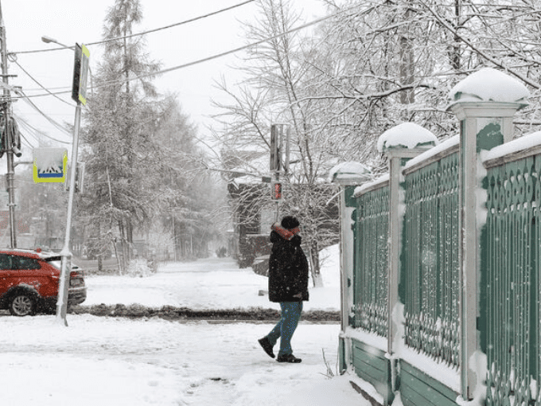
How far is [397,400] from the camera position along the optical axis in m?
5.93

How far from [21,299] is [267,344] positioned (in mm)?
8435

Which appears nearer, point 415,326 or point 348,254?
point 415,326

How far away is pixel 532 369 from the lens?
330cm

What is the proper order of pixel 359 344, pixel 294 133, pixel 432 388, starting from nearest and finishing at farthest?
pixel 432 388 → pixel 359 344 → pixel 294 133

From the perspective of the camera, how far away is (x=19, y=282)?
1650 centimetres

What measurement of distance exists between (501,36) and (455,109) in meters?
4.98

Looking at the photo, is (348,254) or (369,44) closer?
(348,254)

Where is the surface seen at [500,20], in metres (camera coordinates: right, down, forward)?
(2.52, -2.01, 8.70)

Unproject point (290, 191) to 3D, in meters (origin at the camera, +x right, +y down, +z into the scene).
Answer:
(0.55, -0.31, 21.56)

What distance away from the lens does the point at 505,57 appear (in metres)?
8.70

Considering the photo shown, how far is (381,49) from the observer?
1139 centimetres

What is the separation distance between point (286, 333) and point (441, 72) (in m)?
3.53

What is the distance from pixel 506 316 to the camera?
3639 mm

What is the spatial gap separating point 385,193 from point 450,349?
2.31m

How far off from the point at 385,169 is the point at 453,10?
3329 mm

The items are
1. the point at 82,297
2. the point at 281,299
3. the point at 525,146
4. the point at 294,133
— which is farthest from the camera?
the point at 294,133

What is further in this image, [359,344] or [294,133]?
[294,133]

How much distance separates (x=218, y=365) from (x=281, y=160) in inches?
393

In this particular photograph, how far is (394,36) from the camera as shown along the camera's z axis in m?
10.7

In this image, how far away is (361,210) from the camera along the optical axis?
7.87 metres

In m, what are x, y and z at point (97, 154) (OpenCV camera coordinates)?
(-8.74, -2.48, 41.40)

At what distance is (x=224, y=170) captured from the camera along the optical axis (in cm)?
2345
